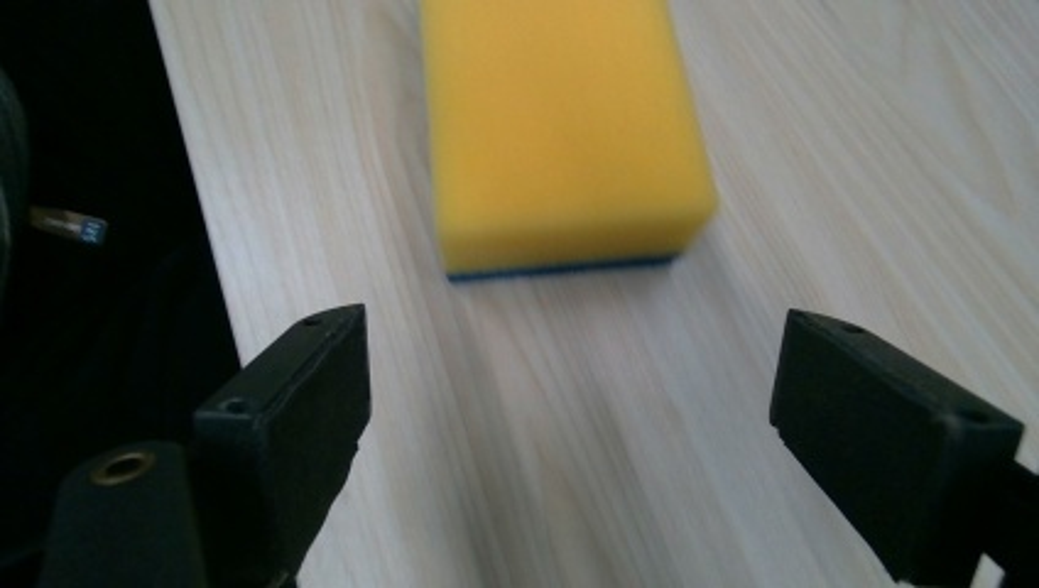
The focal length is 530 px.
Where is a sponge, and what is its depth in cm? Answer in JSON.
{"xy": [559, 128], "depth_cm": 13.4}
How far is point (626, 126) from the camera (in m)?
0.135
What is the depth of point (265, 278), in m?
0.154
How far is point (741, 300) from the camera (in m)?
0.158
